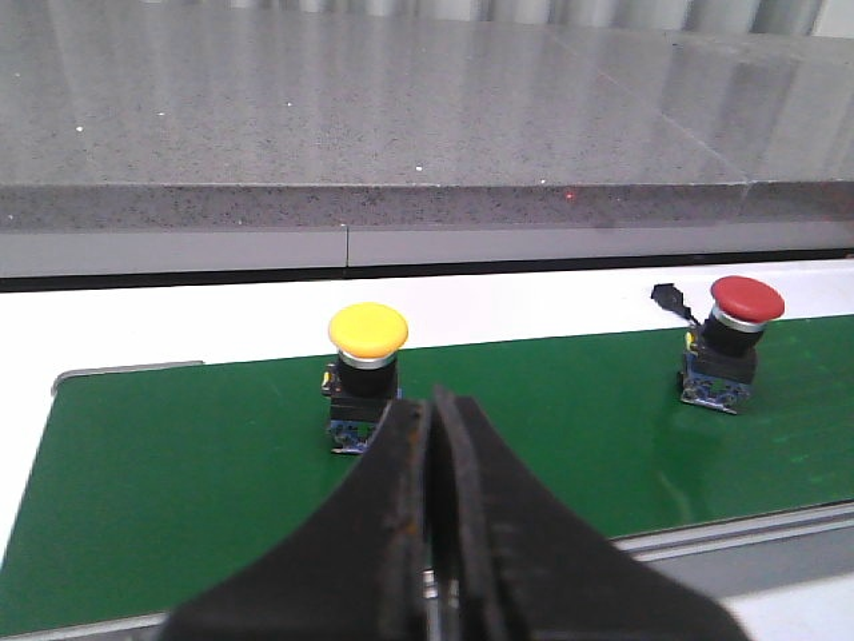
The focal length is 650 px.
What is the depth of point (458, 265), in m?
0.62
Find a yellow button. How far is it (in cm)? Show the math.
Pixel: (368, 330)
Edge pixels: (328, 330), (407, 330)
Span in the image = 407 − 328 = 79 px
Actual span ≈ 3.7 cm
Depth = focal length × actual span ÷ span in the image = 650 × 3.7 ÷ 79 = 30.4 cm
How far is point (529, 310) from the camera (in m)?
0.58
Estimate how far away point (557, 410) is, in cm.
37.5
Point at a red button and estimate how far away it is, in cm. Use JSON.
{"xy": [745, 299], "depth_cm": 36.1}
